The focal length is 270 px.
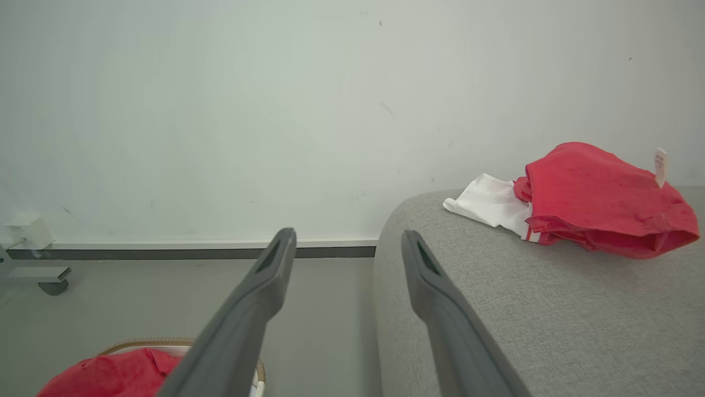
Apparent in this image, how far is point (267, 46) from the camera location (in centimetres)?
54.0

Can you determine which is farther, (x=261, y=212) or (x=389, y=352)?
(x=261, y=212)

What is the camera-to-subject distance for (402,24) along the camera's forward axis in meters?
0.52

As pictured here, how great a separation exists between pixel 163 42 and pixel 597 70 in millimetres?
939

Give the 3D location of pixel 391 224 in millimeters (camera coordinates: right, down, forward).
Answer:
(69, 6, 456)

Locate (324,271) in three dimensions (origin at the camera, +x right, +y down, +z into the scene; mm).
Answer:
(-79, 149, 796)

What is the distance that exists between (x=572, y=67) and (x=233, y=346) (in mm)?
802

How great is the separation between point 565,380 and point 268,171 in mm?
668

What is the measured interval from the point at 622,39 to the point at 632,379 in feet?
2.36

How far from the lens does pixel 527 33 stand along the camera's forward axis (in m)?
0.53

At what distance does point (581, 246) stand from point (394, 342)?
0.24m

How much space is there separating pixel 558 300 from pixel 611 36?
654 mm

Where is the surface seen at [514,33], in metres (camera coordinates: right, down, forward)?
(0.337, -0.385, 0.526)

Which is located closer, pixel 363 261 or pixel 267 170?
pixel 267 170

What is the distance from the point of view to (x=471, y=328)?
70 mm

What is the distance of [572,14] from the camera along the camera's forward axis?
19.85 inches

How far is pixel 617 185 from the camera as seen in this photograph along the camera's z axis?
9.65 inches

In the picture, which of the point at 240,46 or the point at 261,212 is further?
the point at 261,212

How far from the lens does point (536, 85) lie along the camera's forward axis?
0.58 metres

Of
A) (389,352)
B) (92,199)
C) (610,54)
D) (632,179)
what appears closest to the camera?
(632,179)

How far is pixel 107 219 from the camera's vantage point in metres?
0.76

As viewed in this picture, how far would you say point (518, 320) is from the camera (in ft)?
0.76

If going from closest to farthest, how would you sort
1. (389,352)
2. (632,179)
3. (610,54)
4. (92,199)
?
(632,179) < (389,352) < (610,54) < (92,199)
